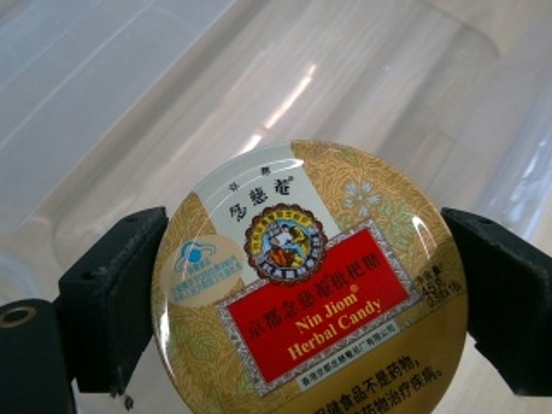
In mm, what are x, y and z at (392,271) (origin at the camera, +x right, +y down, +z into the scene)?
(24, 14, 79)

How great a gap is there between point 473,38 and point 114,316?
1.031ft

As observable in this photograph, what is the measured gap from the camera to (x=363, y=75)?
0.267 metres

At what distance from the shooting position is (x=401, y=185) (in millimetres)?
82

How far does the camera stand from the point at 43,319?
6.1cm

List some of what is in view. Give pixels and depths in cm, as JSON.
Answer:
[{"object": "candy tin", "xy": [309, 280], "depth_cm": 7.8}]

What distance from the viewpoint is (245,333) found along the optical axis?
0.075 meters

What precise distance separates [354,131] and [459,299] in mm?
187

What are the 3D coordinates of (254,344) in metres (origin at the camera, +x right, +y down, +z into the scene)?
(-0.004, 0.028, 0.075)

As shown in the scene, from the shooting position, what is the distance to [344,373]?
0.247ft

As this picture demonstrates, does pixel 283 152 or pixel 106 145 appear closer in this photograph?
pixel 283 152

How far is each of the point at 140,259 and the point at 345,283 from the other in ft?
0.142

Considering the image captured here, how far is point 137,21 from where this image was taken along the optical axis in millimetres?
271

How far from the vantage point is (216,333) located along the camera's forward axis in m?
0.075

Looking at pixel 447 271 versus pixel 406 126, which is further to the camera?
pixel 406 126

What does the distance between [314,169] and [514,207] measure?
0.709 ft

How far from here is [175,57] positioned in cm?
26.3

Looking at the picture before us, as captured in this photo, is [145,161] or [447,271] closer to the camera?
[447,271]
